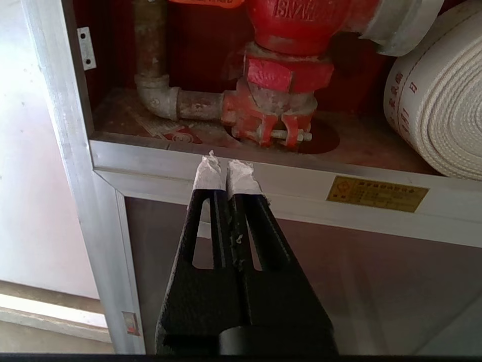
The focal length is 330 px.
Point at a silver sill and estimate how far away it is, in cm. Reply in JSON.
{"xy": [155, 161], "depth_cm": 35.7}
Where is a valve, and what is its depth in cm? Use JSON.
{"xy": [290, 30], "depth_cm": 29.0}
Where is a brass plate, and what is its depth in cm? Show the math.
Position in the image: (376, 193)
Endpoints: (331, 188), (422, 200)
Size in the image = √((422 − 331)² + (200 − 188)²) = 92 px
Actual size ≈ 9.0 cm
Depth = focal length × actual size ÷ size in the image = 330 × 9.0 ÷ 92 = 32.3 cm
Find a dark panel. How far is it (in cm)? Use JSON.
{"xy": [376, 281], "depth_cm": 41.4}
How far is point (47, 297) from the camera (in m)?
1.045
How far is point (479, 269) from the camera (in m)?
0.370
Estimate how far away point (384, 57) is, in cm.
39.3
